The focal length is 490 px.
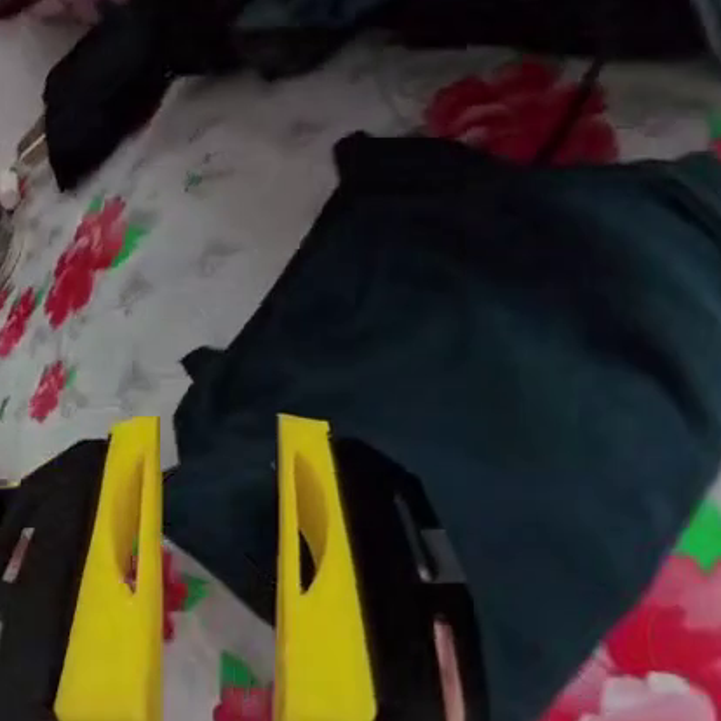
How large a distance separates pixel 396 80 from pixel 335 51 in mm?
111

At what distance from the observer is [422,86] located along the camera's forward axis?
1.363 ft

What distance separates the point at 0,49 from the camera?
36.66 inches

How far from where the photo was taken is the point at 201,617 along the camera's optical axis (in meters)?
0.286

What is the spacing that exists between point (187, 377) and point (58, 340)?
30.0 cm

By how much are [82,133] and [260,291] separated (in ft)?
1.920

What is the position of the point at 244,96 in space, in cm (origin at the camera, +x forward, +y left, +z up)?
(56.4, 12.2, 33.3)

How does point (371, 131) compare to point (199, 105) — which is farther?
point (199, 105)

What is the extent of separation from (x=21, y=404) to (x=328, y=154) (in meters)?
0.517

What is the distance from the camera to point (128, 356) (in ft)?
1.538

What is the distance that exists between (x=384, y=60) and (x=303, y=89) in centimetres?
9.7

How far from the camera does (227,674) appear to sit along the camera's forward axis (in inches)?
10.19

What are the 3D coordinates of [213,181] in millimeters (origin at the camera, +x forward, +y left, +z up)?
(518, 153, 204)

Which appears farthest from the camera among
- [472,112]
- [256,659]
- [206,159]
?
[206,159]

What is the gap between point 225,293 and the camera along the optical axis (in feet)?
1.407

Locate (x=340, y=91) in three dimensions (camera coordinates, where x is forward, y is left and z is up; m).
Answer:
(0.469, 0.004, 0.271)

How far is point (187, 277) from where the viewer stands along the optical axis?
46.8cm

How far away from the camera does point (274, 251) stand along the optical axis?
16.52 inches

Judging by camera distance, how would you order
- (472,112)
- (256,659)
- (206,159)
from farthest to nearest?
(206,159)
(472,112)
(256,659)

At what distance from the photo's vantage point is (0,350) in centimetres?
67.5

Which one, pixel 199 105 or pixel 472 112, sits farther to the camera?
pixel 199 105

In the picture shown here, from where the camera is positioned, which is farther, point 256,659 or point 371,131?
point 371,131

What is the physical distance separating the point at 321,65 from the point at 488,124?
24.6cm
